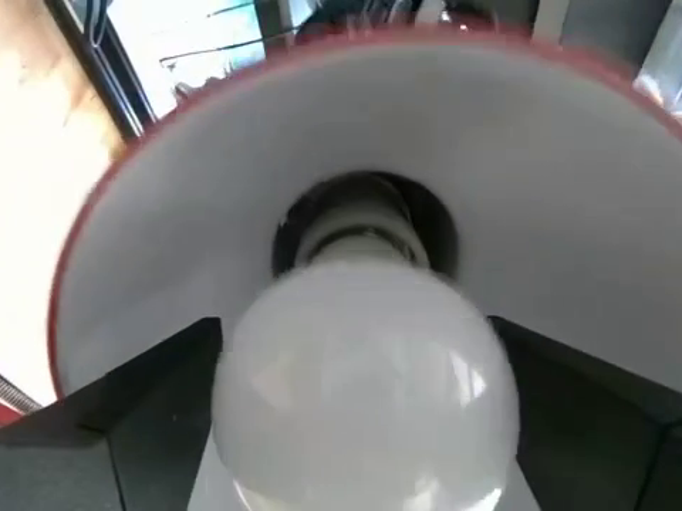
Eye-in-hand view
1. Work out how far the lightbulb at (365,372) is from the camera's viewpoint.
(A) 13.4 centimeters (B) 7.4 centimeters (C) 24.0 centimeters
(B)
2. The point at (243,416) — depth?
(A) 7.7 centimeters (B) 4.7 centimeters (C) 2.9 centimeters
(A)
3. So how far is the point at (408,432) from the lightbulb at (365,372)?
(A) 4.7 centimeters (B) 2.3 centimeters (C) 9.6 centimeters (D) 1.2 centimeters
(D)
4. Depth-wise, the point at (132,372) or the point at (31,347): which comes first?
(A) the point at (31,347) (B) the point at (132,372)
(B)
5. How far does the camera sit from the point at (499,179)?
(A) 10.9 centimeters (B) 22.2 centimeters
(A)
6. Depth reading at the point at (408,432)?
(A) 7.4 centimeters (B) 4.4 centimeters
(A)
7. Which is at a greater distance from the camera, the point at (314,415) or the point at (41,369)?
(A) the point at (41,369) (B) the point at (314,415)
(A)
